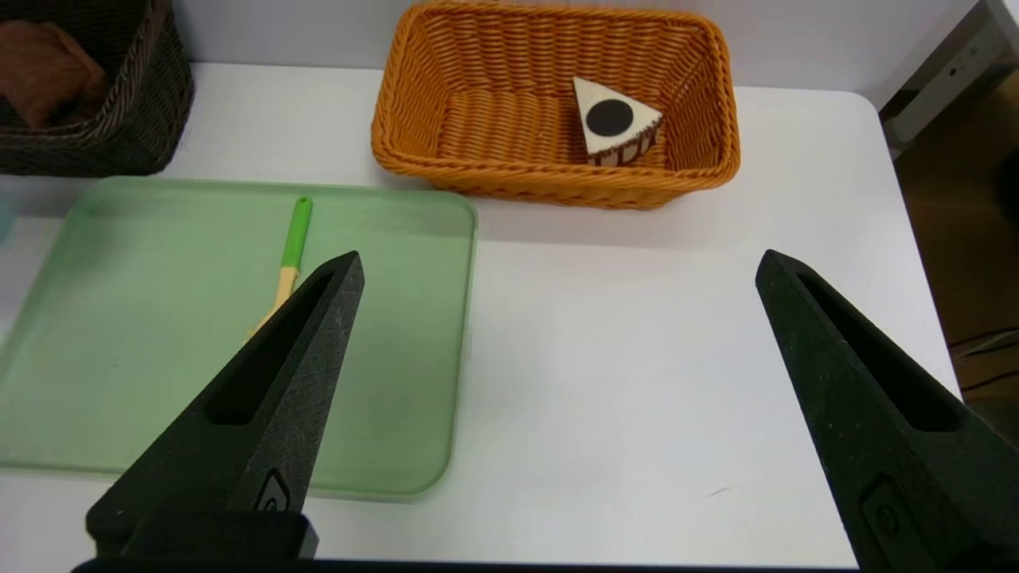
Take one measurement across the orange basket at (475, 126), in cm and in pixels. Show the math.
True span ≈ 29.8 cm
Edges: (379, 95), (736, 115)
Span in pixels = √((736 − 379)² + (115 − 95)²) = 358 px
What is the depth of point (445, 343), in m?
0.431
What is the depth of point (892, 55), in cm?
51.0
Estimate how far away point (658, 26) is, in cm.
47.7
